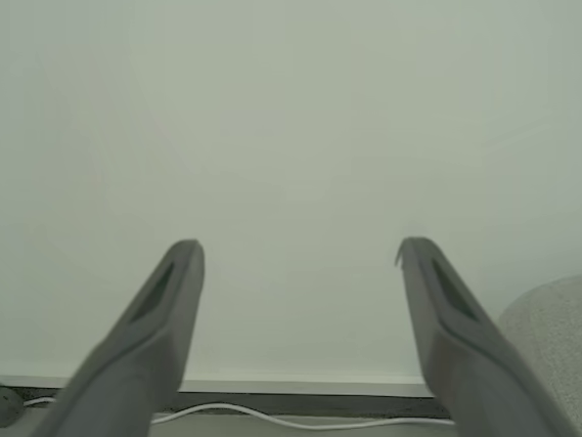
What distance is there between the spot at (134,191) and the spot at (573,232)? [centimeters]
I get 51.4 centimetres.
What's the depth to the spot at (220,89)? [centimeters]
The camera is 55.3 centimetres from the spot at (220,89).
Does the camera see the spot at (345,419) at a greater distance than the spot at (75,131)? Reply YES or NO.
YES
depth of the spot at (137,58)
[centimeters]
Approximately 55.2 centimetres.
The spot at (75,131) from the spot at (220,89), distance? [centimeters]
I get 19.4 centimetres.
